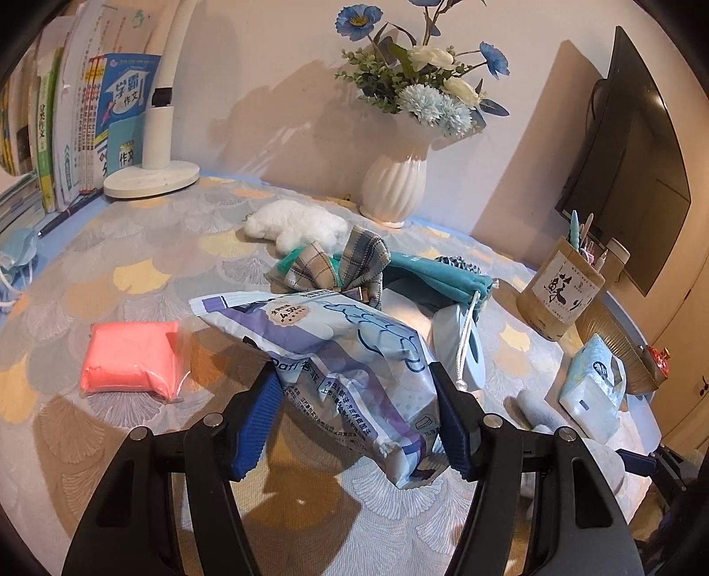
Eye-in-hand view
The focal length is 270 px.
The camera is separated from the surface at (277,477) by 10.9 cm.
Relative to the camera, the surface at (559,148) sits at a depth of 40.2 cm.
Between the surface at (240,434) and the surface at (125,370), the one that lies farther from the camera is the surface at (125,370).
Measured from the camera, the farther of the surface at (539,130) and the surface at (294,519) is the surface at (539,130).
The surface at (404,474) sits 8.0 cm from the camera.
